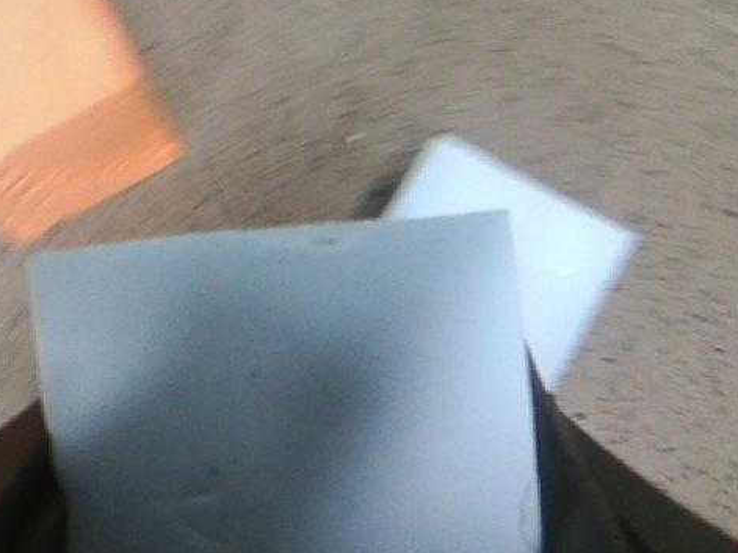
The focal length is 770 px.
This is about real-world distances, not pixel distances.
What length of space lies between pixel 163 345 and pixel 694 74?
0.248m

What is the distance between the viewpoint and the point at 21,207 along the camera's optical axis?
0.239 m

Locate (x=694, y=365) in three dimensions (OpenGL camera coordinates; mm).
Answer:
(105, -29, -259)

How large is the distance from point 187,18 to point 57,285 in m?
0.216

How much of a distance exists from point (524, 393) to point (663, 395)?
178 millimetres

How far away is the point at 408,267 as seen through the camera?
94mm

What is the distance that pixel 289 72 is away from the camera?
0.914 ft

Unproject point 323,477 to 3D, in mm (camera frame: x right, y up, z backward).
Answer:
(-6, -24, -93)

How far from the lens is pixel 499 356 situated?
3.77 inches

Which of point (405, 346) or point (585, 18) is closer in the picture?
point (405, 346)

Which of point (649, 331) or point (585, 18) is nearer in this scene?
point (649, 331)

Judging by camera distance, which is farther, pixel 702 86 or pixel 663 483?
pixel 702 86

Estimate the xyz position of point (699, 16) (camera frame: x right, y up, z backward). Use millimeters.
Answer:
(119, 94, -286)

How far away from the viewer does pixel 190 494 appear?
9.3 cm

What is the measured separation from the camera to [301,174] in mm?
270

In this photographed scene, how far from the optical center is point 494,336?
96mm

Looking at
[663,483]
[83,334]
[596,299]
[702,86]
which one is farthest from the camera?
[702,86]

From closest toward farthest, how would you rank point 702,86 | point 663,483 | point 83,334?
point 83,334, point 663,483, point 702,86

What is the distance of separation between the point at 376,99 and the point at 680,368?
0.137 m

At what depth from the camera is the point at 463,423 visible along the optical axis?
0.311 ft

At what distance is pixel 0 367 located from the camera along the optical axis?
25.3cm

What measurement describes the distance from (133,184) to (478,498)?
206mm
